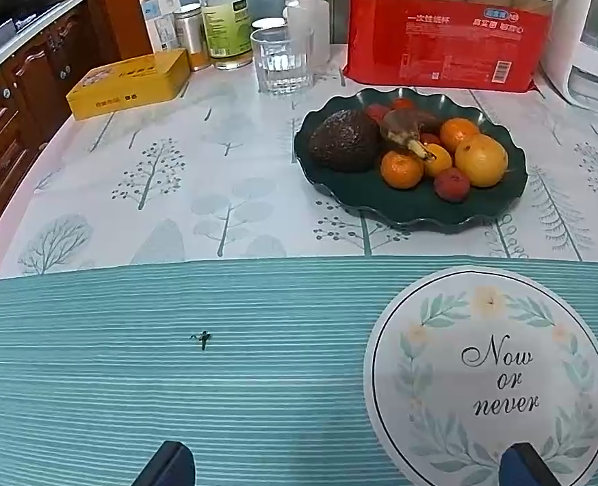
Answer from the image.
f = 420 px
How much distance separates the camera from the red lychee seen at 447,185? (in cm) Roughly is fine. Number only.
37
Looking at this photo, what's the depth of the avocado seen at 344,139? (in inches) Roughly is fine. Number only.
15
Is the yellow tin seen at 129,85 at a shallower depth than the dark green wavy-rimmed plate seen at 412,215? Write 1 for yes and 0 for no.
0
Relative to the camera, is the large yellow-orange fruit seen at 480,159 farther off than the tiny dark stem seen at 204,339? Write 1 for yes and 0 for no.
1
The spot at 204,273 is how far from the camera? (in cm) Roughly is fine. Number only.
35
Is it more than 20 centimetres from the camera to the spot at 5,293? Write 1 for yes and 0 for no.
1
